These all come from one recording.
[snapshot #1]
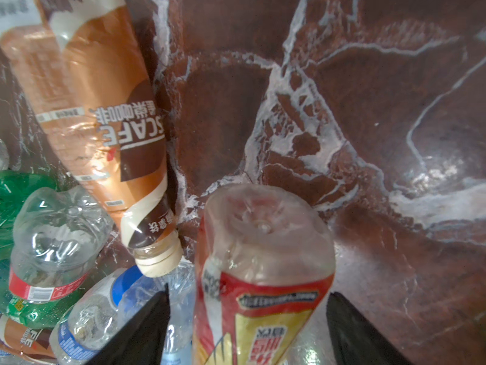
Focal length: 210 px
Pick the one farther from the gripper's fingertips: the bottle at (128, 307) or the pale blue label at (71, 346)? The pale blue label.
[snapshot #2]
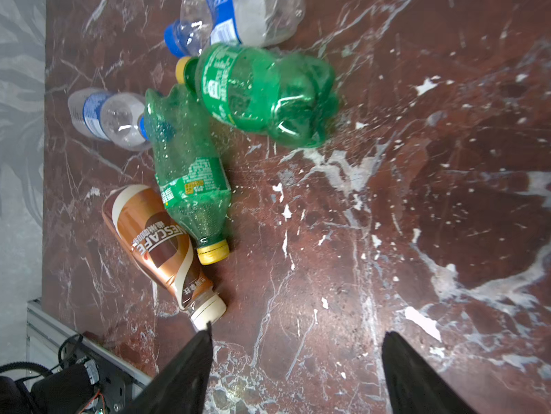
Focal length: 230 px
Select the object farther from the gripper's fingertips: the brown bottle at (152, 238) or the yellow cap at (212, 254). The brown bottle.
